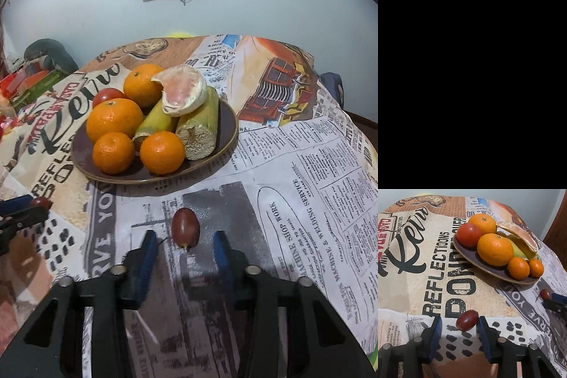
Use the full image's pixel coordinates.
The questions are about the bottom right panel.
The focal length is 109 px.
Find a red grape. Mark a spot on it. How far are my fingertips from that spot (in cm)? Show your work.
Where the fingertips would meet: pixel (460, 319), depth ≈ 13.1 cm
Red grape: pixel (466, 320), depth ≈ 11.4 cm
Ahead = object depth - fingertip depth = 11.4 - 13.1 = -1.7 cm
Right of the fingertips ≈ 0.7 cm
Down from the fingertips ≈ -0.4 cm
Straight-line distance = √(ahead² + right² + down²) = √((-1.7)² + 0.7² + (-0.4)²) = 1.9 cm
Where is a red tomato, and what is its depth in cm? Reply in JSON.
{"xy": [468, 234], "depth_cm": 17.0}
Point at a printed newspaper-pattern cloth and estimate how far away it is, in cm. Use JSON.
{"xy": [407, 276], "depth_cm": 15.1}
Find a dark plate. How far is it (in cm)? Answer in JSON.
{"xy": [465, 252], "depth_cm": 17.0}
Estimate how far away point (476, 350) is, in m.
0.107
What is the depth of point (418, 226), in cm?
22.2
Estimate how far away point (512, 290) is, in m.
0.162
